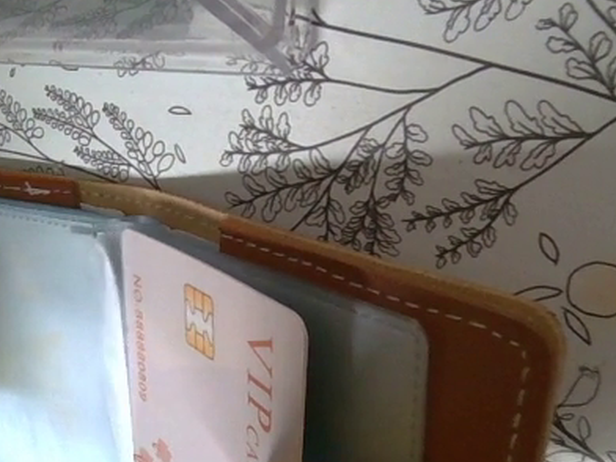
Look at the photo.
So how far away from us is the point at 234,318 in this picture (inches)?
3.9 in
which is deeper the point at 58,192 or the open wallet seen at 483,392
the point at 58,192
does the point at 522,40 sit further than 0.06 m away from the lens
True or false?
true
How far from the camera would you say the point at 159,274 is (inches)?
4.3 in
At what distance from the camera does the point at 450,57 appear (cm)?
9.3 cm
